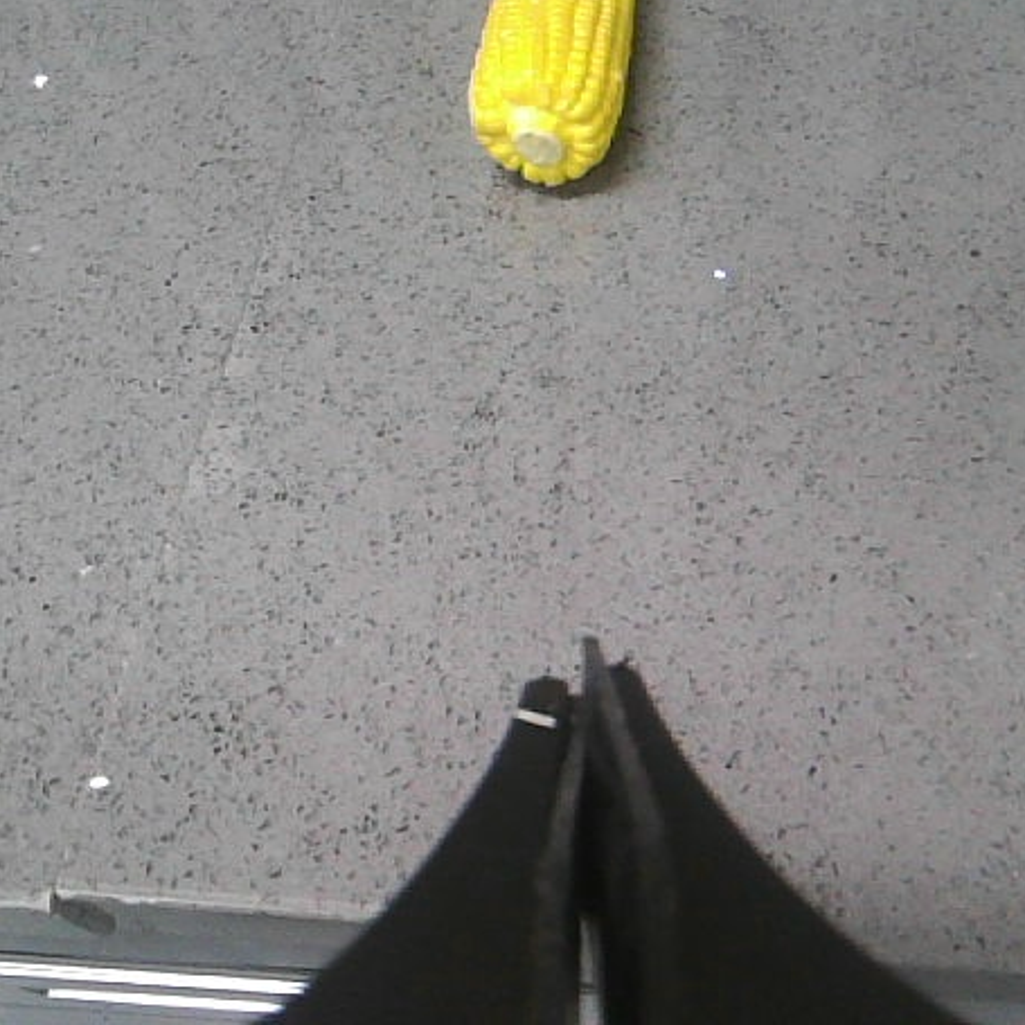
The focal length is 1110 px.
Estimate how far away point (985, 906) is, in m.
0.254
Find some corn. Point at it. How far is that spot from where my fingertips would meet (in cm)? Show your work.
Where the fingertips would meet: at (595, 762), depth ~ 11.7 cm
Corn: at (546, 84), depth ~ 36.1 cm
Forward = object depth - fingertip depth = 36.1 - 11.7 = 24.4 cm
Right of the fingertips ~ -1.0 cm
Down from the fingertips ~ -15.3 cm
Total distance = sqrt(forward**2 + right**2 + down**2) = sqrt(24.4**2 + (-1.0)**2 + (-15.3)**2) = 28.8 cm
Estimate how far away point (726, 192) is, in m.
0.386
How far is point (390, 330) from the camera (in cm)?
35.7
